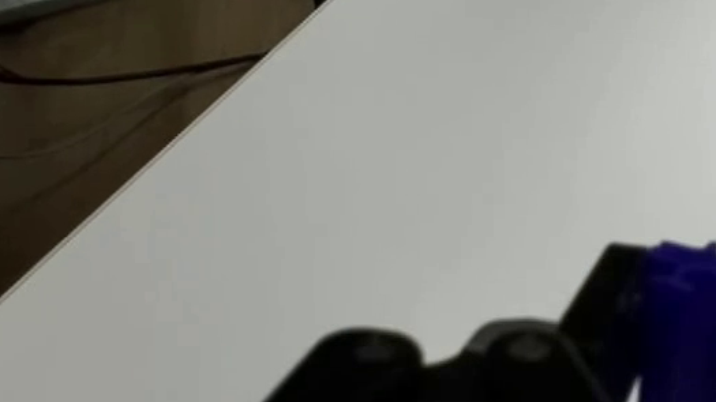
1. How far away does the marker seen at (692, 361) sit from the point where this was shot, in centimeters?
15.3
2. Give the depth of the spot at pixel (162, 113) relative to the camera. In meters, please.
1.402
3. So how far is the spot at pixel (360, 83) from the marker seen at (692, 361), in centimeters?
23.6
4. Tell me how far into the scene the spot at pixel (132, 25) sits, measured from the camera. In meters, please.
1.492
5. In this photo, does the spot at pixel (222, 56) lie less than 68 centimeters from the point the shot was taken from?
no
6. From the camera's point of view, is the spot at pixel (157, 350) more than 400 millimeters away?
no
